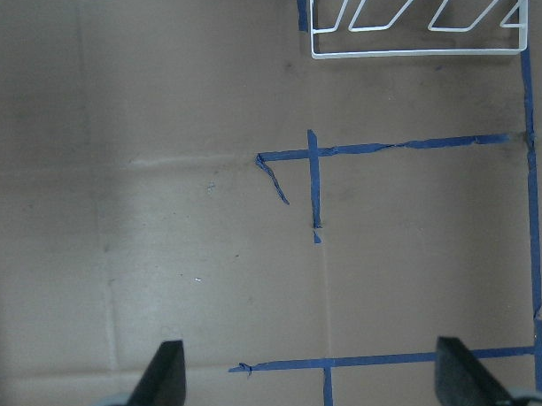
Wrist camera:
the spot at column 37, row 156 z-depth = 0.47 m
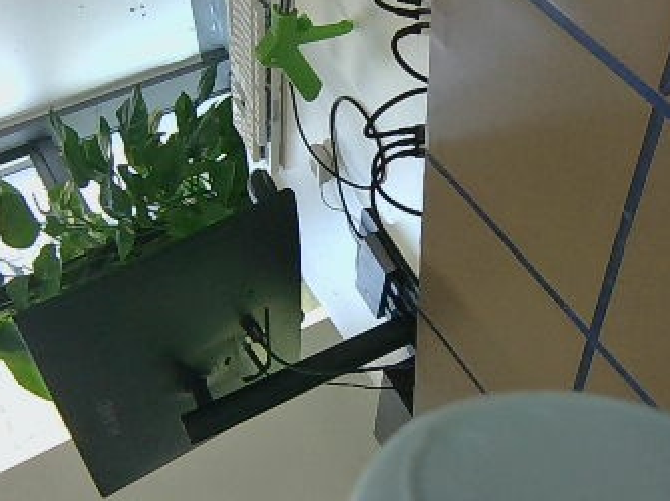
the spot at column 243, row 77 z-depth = 1.42 m
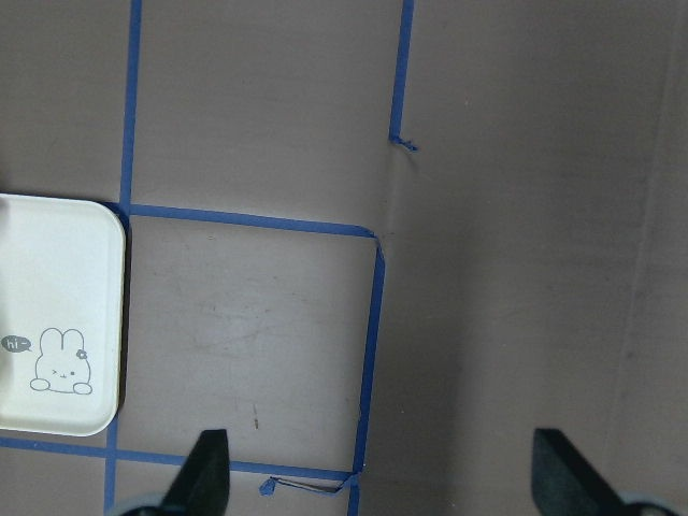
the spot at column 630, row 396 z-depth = 0.48 m
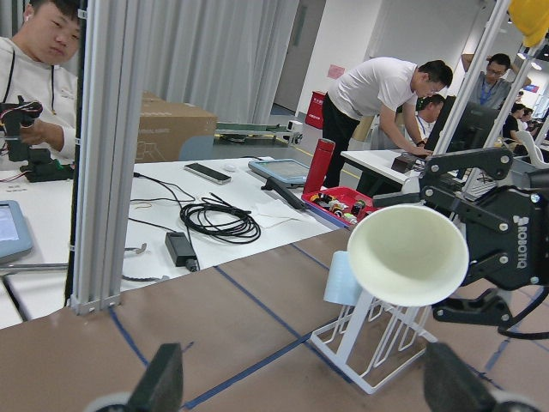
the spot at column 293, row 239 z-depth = 1.17 m
